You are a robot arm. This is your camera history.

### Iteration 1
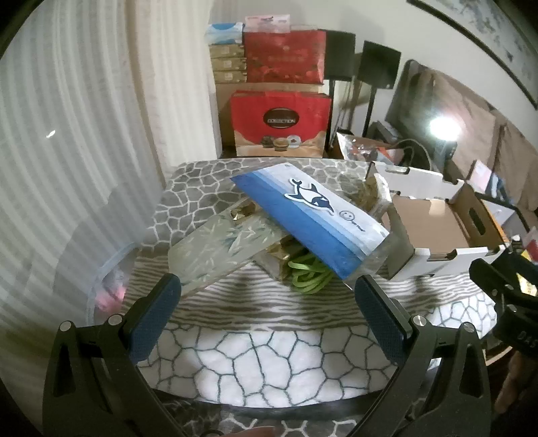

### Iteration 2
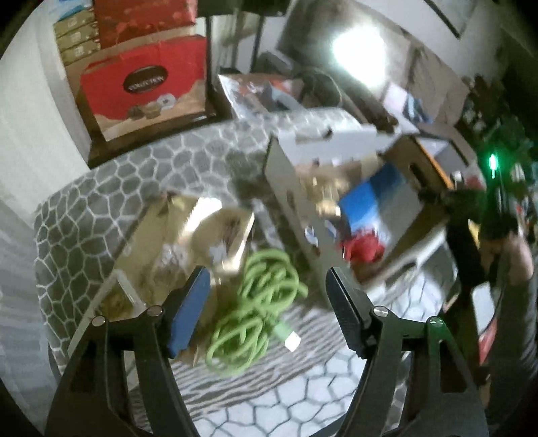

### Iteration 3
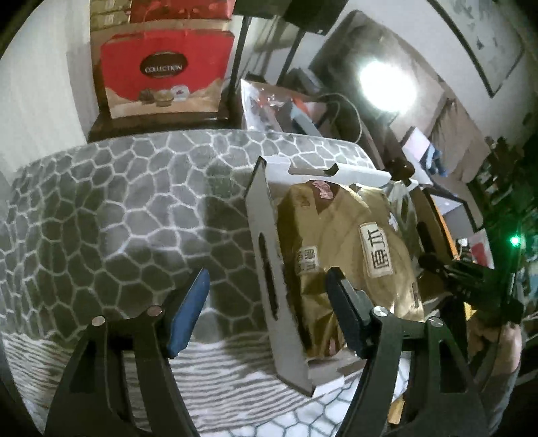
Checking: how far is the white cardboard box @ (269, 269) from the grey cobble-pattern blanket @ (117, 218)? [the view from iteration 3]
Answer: 15 cm
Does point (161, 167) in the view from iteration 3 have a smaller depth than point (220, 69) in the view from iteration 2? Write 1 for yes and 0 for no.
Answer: 1

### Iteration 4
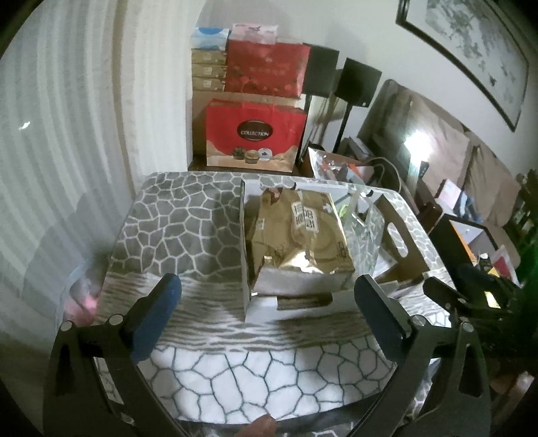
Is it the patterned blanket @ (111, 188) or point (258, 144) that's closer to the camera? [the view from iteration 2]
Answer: The patterned blanket @ (111, 188)
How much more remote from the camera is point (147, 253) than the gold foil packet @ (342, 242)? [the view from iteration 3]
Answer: 2 cm
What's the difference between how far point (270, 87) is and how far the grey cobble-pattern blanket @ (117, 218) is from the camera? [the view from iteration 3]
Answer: 43 cm
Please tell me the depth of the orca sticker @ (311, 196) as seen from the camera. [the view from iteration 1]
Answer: 23 cm
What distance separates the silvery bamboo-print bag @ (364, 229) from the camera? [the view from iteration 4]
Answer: 28 cm
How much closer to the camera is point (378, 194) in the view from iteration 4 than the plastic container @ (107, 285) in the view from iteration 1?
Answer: 7 cm
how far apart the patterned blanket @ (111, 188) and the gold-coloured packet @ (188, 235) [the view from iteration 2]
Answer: 15 cm
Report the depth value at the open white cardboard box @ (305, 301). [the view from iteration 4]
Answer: 19 cm
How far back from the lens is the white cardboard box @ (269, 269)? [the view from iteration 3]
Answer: 15 cm
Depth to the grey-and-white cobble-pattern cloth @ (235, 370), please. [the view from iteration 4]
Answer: 17 cm
